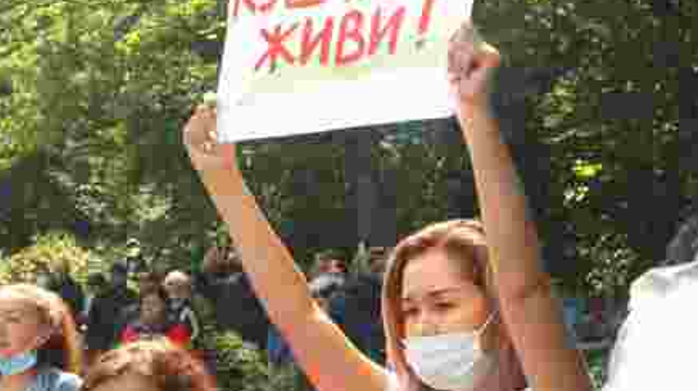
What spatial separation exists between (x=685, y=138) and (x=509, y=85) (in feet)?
11.5

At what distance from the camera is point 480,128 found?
277 centimetres

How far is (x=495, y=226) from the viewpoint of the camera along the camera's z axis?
2.71m

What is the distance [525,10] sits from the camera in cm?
1704

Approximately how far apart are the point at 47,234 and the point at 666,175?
3037 centimetres

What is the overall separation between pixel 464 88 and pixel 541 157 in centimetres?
1736

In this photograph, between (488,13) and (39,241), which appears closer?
(488,13)

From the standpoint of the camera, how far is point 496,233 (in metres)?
2.71

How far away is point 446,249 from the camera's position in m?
2.93

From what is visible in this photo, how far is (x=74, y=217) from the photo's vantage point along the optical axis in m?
46.2

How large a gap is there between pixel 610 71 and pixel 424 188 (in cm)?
666

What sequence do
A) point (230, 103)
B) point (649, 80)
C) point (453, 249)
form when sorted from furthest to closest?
1. point (649, 80)
2. point (230, 103)
3. point (453, 249)

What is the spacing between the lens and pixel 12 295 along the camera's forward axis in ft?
17.3

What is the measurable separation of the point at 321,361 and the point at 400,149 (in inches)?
741

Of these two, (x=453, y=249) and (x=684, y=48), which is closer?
(x=453, y=249)

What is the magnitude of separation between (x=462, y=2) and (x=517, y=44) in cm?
1384

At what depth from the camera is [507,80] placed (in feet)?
57.1

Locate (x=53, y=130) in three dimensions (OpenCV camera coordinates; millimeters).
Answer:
(-4625, -1010, 23160)

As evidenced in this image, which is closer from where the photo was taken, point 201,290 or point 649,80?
point 649,80

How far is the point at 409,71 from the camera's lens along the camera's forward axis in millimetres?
3209

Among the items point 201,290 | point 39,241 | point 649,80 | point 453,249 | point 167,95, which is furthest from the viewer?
point 39,241

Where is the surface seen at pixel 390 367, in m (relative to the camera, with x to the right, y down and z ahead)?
(0.09, 0.38, 3.17)

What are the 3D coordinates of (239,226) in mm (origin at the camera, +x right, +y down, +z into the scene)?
(-252, 73, 3379)
